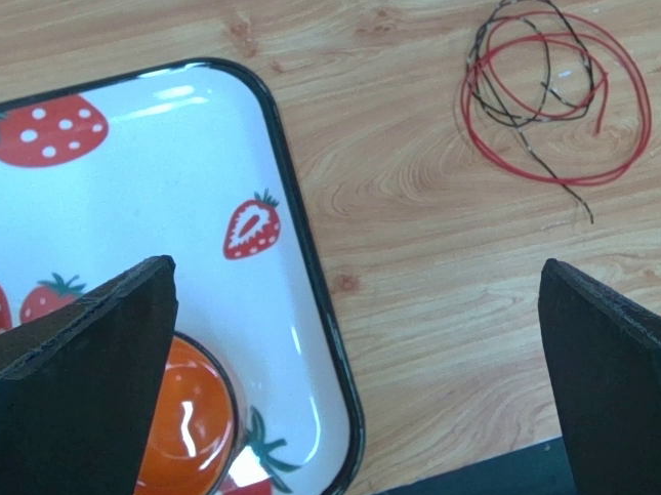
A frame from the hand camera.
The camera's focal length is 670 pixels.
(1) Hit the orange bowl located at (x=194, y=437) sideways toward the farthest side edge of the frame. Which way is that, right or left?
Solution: Right
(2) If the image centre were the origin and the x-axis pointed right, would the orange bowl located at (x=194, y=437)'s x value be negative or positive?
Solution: Negative
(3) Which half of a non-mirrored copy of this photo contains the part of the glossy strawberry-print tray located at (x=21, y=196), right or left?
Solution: Left
